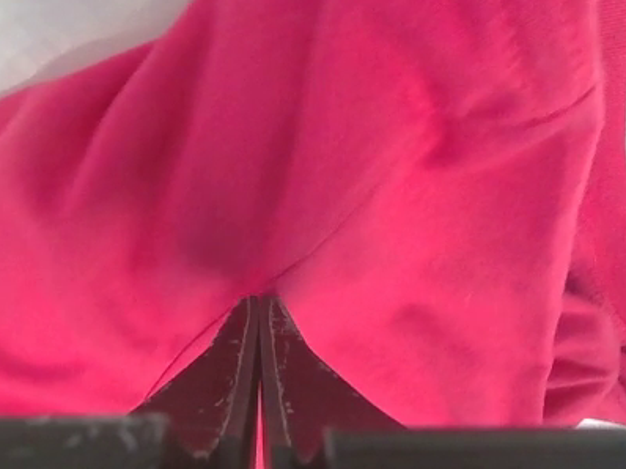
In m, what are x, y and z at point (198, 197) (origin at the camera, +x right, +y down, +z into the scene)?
(-0.027, -0.009, 0.145)

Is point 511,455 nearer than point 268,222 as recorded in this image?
Yes

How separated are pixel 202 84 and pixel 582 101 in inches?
3.01

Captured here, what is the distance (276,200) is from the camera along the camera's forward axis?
13.8 centimetres

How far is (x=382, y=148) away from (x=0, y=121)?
3.88 inches

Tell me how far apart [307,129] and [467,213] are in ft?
0.169

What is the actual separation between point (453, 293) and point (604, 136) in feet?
0.190

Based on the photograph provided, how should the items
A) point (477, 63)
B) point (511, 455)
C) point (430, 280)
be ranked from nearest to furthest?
point (511, 455), point (477, 63), point (430, 280)

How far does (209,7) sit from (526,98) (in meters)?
0.068

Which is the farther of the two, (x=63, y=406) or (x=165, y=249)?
(x=63, y=406)

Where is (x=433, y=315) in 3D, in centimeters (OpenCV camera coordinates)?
(3.6, 2.4, 18.6)

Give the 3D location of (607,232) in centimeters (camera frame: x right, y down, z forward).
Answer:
(8.8, -0.1, 19.0)

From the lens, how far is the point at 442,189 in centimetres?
14.5

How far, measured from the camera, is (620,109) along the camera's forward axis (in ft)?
0.539

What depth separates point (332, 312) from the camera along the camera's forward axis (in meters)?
0.177

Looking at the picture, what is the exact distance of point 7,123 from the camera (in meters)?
0.150

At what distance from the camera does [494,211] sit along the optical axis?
0.154 m

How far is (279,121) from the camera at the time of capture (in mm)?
131

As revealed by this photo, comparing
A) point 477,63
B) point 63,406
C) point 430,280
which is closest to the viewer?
point 477,63

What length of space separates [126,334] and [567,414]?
0.493 ft

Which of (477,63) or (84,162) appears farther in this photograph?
(84,162)

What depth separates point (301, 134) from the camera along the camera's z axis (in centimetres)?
12.7

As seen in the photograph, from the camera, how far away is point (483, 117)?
11.7cm
